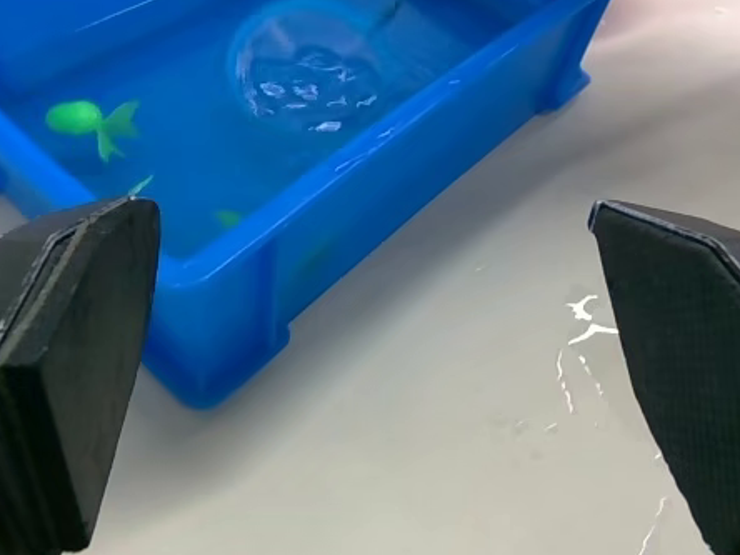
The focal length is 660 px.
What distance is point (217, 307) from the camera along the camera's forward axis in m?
0.181

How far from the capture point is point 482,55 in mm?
231

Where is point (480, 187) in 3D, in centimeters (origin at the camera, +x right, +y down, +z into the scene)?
(5.0, -4.1, 30.0)

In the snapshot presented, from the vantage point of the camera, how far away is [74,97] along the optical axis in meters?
0.287

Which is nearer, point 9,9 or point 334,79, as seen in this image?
point 9,9

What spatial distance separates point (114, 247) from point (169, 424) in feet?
0.514

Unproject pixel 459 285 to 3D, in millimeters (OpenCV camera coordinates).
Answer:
(35, 3, 265)

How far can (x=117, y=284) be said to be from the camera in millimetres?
76

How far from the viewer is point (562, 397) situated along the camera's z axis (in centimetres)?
24.1

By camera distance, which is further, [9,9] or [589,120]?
[589,120]

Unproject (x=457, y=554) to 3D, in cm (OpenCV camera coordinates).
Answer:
(2.7, 8.6, 20.7)

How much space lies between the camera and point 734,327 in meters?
0.069

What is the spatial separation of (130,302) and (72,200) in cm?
11.4

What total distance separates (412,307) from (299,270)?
57 mm

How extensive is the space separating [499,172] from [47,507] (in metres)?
0.270

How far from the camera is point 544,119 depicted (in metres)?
0.335

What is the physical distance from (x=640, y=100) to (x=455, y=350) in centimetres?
19.9

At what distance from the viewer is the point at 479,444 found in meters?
0.228

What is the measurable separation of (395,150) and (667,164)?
0.173 metres

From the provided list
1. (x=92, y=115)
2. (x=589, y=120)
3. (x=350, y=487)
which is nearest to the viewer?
(x=350, y=487)

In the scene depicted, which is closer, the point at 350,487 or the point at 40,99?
the point at 350,487

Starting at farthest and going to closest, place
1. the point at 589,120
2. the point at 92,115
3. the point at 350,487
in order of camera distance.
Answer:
1. the point at 589,120
2. the point at 92,115
3. the point at 350,487

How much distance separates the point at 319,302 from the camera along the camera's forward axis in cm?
25.3
